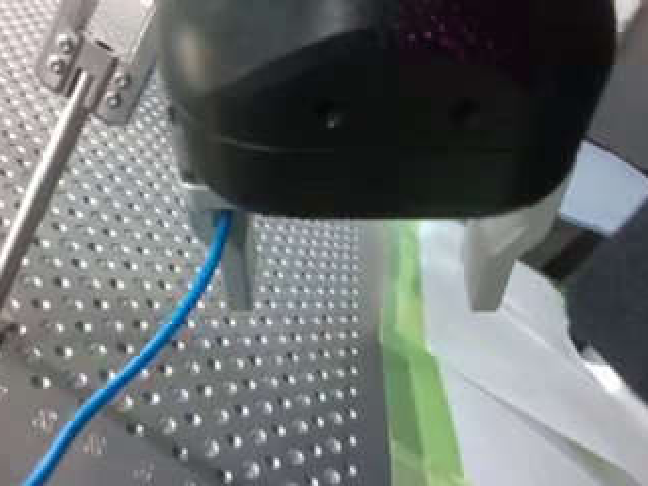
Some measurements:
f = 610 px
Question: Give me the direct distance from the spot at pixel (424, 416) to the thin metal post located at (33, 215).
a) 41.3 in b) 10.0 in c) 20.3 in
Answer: b)

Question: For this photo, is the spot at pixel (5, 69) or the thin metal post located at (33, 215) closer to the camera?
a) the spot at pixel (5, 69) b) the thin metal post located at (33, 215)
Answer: b)

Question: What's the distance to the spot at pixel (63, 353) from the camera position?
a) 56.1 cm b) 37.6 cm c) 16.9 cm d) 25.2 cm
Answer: d)

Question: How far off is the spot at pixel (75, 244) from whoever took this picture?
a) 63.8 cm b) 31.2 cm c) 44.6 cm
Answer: b)

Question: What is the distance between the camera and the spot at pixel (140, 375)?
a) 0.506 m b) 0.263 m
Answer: b)

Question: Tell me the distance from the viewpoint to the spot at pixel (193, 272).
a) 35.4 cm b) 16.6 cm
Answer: a)

